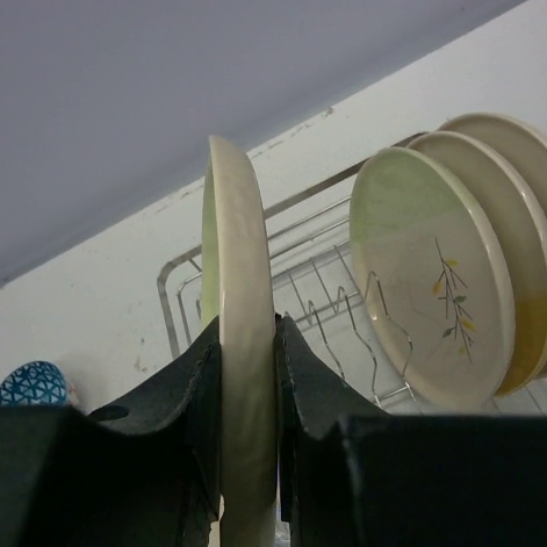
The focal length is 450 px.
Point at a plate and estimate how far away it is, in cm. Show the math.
Position in the image: (423, 234)
Edge pixels: (385, 150), (480, 403)
Apparent size = √((480 − 385)² + (403 − 150)²) = 270 px
Actual size ≈ 19.4 cm
Distance from the camera = focal length × actual size ÷ apparent size = 450 × 19.4 ÷ 270 = 32.3 cm
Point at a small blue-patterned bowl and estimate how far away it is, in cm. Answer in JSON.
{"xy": [38, 383], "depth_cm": 55.4}
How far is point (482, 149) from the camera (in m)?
0.29
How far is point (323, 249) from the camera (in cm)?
53.0
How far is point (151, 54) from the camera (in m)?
0.52
